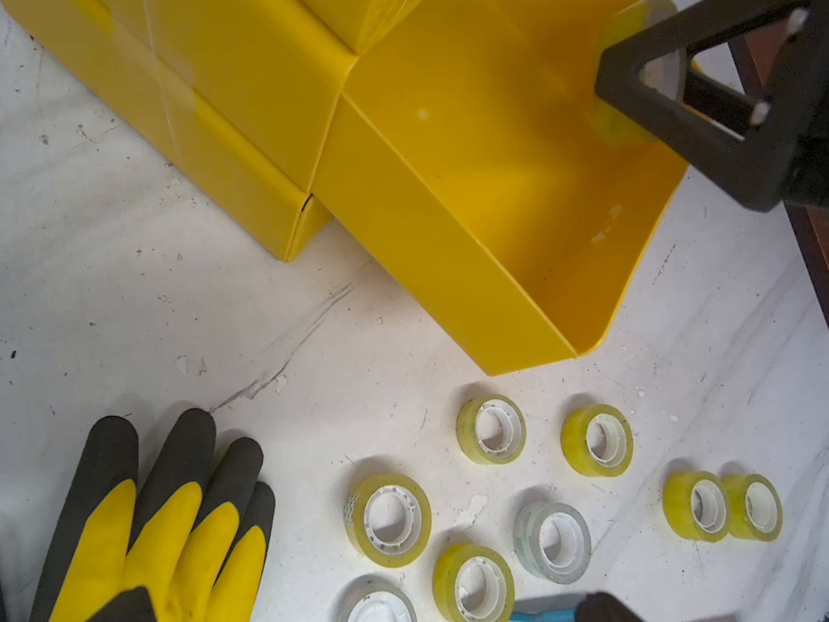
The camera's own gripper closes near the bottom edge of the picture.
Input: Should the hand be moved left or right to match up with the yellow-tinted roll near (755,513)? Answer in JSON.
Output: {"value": "right"}
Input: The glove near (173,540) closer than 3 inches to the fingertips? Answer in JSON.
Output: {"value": false}
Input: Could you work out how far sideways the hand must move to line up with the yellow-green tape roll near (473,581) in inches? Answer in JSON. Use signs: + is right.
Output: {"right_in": 2.6}
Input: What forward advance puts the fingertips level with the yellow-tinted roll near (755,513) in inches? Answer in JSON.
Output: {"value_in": 8.1}
